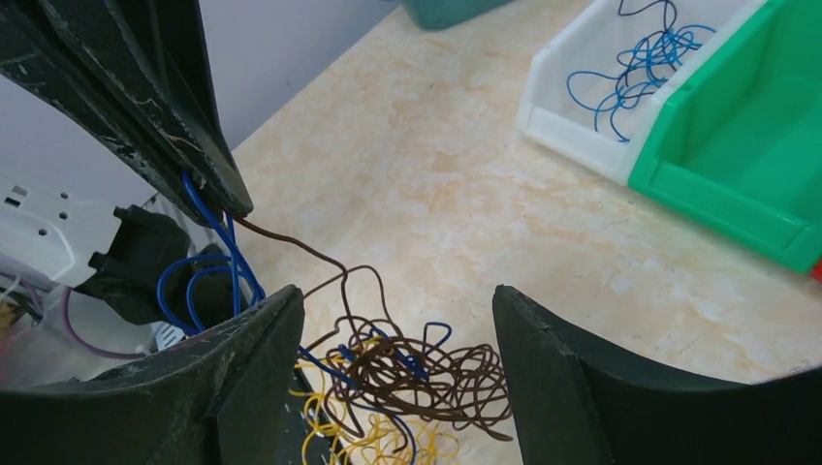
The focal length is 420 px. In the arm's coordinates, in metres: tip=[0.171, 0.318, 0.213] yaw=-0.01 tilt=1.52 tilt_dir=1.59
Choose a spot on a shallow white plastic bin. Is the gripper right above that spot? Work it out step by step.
Shallow white plastic bin: at (554, 121)
Spot straight below the gripper: (512, 419)
Error right in the image ≈ 0.081 m
Error up in the image ≈ 0.224 m
Image right, in the arm's axes = (cos(yaw), sin(yaw)) = (cos(-0.01), sin(-0.01)) = (1.000, -0.010)
Image up, in the arm's axes = (-sin(yaw), cos(yaw)) = (0.010, 1.000)
Move = error right × image right + error up × image up = 0.081 × (1.000, -0.010) + 0.224 × (0.010, 1.000) = (0.083, 0.223) m
New position = tip + move = (0.171, 0.318) + (0.083, 0.223) = (0.254, 0.541) m
Distance to move = √(0.083² + 0.223²) = 0.238 m
Lined up (within 0.02 m)? 0.238 ≥ 0.02, so no
